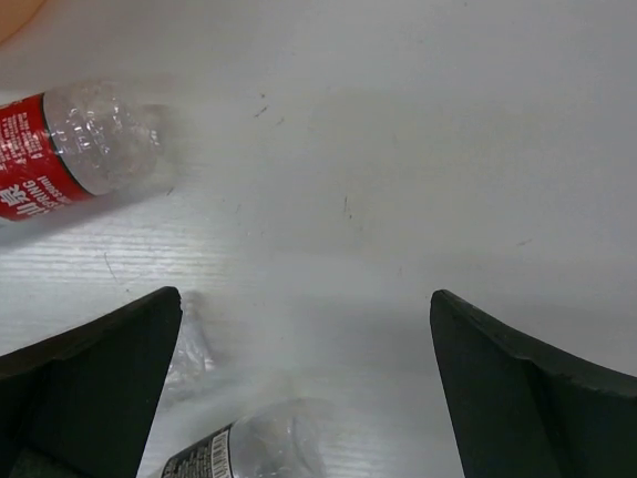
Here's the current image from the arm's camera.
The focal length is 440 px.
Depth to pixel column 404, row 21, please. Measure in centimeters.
Around 30.1 centimeters

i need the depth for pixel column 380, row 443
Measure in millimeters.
Around 276 millimeters

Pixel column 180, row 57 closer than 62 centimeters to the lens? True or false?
True

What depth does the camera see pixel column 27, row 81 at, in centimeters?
Around 28.7 centimeters

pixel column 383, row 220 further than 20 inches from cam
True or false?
False

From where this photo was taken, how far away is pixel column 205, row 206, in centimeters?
Around 28.5 centimeters

